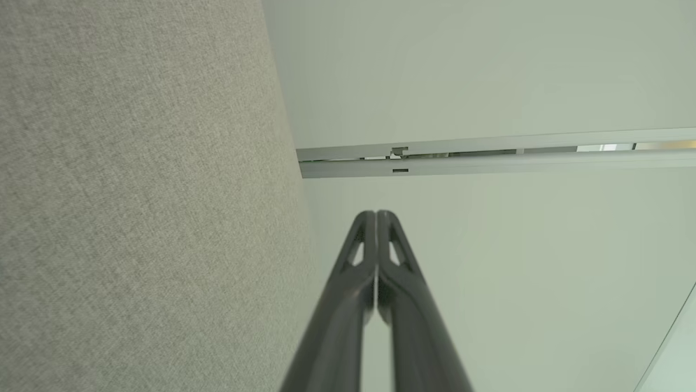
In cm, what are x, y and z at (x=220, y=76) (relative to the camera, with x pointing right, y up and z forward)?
(-9.8, 9.3, 27.0)

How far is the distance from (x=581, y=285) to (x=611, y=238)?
6.18 inches

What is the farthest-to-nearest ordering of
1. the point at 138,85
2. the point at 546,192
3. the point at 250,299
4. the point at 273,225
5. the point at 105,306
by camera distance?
1. the point at 546,192
2. the point at 273,225
3. the point at 250,299
4. the point at 138,85
5. the point at 105,306

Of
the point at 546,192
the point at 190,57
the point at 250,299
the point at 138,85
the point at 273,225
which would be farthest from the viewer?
the point at 546,192

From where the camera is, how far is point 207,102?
0.25 m

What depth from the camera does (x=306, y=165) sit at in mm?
794

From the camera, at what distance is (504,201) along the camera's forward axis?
76.4 cm

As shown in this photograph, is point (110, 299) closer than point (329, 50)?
Yes

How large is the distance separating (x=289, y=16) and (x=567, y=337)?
3.620 ft

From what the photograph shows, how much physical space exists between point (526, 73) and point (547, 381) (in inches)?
39.33

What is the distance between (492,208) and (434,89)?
0.31m

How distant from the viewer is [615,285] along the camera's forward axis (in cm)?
82.7

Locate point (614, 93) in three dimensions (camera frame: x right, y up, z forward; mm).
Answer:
(509, 196, 612)

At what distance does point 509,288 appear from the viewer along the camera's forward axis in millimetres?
888

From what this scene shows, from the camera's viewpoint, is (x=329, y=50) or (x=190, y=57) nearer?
(x=190, y=57)

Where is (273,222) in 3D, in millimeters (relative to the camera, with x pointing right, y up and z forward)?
(-74, -26, 347)

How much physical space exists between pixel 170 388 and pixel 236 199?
0.14 meters

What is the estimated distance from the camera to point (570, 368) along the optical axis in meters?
1.00

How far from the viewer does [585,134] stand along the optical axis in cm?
65.8

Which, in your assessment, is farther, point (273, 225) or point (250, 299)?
point (273, 225)

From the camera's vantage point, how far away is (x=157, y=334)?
196mm

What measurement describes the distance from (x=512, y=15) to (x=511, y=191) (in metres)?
0.36

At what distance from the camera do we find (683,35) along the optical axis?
545mm
